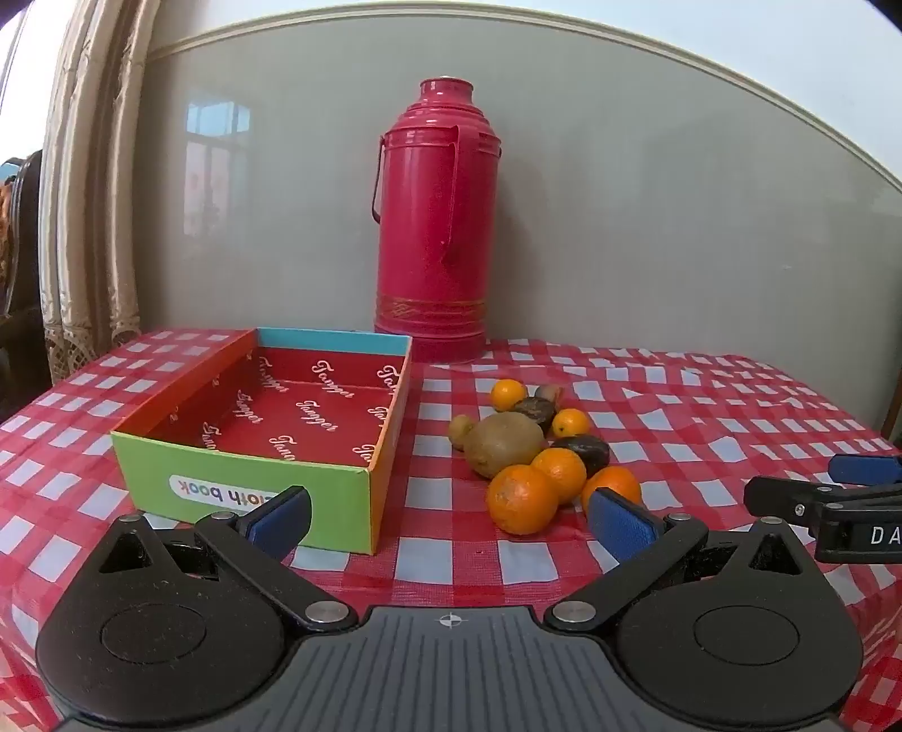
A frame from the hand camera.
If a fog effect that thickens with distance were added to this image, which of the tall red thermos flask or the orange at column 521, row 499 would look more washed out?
The tall red thermos flask.
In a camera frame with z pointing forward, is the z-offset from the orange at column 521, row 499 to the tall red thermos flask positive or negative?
Positive.
